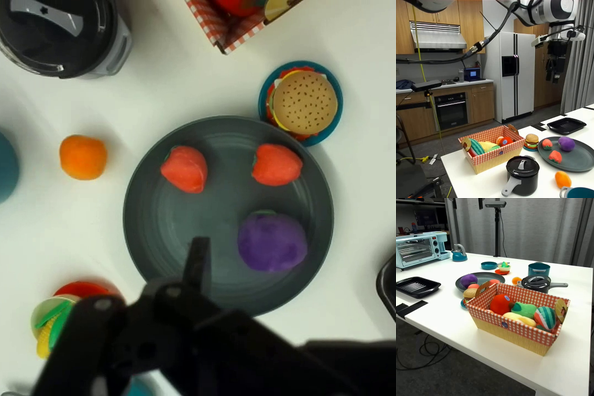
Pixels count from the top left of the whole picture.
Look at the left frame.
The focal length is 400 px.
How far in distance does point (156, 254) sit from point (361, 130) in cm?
29.8

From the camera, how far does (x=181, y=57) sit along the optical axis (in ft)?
1.567

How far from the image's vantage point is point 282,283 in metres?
0.509

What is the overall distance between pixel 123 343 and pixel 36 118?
1.493 feet

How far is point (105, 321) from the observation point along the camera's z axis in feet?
0.340

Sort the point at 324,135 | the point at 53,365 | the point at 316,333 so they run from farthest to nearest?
1. the point at 316,333
2. the point at 324,135
3. the point at 53,365

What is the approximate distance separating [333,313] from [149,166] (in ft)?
1.026

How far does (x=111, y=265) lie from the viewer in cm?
54.7

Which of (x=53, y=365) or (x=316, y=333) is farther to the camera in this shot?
(x=316, y=333)

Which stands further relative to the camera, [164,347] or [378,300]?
[378,300]

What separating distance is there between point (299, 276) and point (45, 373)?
0.445m

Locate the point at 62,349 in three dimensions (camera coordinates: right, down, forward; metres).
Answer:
(-0.031, 0.035, 0.096)

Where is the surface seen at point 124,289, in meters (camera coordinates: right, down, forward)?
(-0.097, 0.122, 0.554)

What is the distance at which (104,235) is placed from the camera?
538mm

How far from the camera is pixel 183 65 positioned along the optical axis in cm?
48.0

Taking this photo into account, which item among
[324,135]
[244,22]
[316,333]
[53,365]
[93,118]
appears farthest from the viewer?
[316,333]

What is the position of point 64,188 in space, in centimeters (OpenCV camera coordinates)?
(-16.6, -1.1, 52.8)

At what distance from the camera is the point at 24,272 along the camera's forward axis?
0.560 metres

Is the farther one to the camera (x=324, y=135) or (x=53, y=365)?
(x=324, y=135)

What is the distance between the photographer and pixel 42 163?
1.714 feet

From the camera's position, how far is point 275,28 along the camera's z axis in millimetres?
460

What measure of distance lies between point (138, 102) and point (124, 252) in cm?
19.4

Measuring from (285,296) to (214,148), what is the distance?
0.208m
